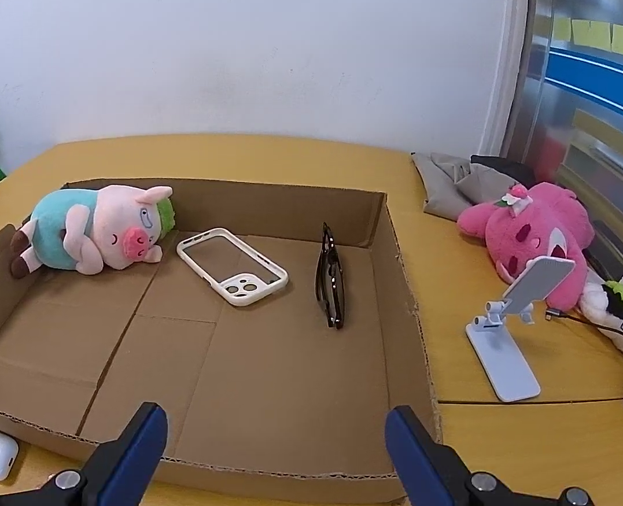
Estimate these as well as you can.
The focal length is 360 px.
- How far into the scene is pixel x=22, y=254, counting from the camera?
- 31.8 centimeters
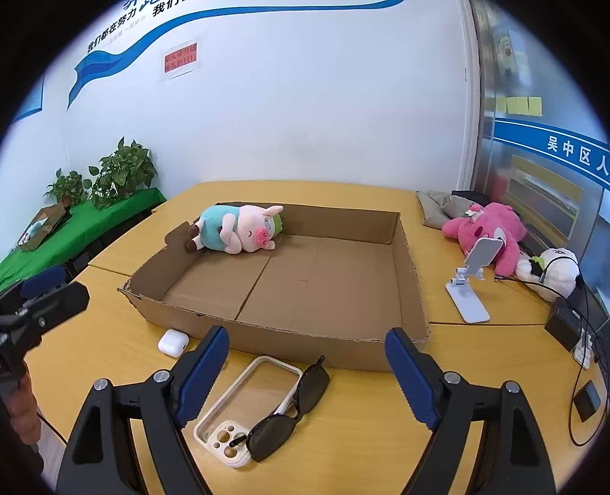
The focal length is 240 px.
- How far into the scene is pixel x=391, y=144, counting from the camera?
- 87.3 centimeters
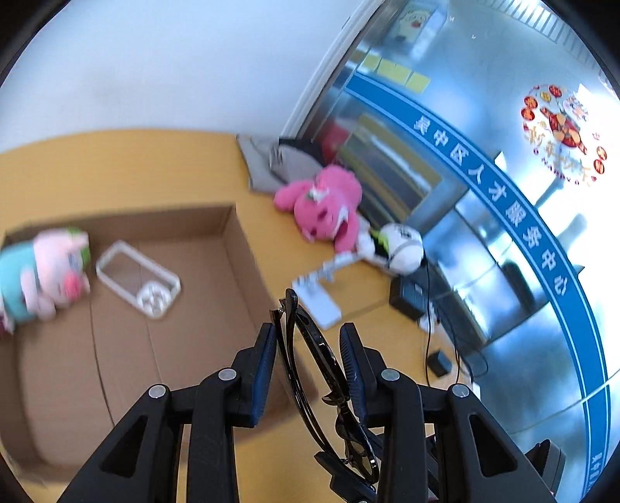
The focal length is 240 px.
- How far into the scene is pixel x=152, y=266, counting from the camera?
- 32.2 centimeters
